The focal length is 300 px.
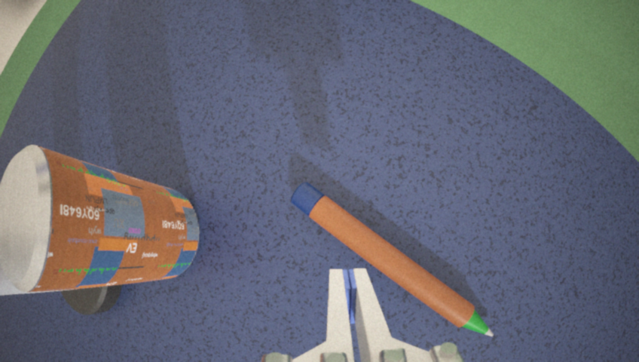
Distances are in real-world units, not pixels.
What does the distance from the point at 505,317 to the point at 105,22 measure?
49.8cm

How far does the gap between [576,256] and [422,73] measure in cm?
16.9

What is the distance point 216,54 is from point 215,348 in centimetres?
22.5

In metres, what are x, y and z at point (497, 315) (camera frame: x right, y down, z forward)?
(0.112, 0.084, 0.151)

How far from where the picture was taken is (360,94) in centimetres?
19.3

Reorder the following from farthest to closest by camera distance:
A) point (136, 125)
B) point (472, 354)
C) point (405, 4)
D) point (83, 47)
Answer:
point (83, 47)
point (136, 125)
point (405, 4)
point (472, 354)

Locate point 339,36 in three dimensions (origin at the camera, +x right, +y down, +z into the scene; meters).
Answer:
(0.015, -0.108, 0.205)

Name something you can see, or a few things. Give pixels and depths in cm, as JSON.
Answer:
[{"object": "can", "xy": [89, 225], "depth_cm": 9.8}, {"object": "marker", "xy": [387, 259], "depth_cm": 15.5}]

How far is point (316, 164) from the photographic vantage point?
189mm

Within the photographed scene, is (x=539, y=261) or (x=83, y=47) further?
(x=83, y=47)

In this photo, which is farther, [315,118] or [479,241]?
[315,118]

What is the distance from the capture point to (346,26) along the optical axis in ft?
0.676

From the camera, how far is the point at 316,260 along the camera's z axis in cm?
17.7

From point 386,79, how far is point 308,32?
7.3 cm

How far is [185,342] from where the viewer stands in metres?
0.179

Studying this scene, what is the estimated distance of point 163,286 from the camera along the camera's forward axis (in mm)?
190

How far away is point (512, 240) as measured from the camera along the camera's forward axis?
0.158m

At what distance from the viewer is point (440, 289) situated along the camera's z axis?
5.81 inches
